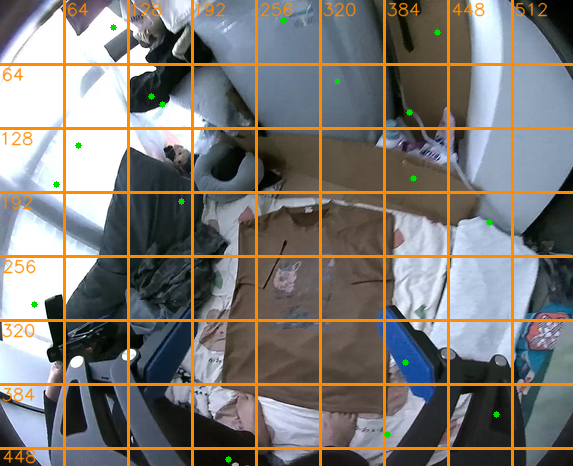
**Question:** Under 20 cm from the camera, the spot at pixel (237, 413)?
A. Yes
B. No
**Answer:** B.

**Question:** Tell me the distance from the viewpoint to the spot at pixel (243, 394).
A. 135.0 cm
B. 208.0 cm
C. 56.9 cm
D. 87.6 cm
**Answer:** C.

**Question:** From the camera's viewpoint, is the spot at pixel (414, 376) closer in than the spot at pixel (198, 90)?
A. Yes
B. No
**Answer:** A.

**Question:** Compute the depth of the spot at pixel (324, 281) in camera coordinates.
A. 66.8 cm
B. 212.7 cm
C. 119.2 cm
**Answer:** A.

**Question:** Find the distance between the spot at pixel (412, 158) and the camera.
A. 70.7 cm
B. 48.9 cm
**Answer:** B.

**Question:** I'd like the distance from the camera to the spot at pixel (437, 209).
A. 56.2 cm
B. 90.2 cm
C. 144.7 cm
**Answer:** A.

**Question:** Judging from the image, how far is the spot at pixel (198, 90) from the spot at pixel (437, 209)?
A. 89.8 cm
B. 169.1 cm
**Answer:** A.

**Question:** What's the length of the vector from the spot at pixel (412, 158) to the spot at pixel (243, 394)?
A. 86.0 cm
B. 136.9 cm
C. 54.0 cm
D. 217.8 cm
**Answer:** A.

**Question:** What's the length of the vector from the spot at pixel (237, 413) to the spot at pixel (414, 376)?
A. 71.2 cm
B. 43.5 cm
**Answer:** A.

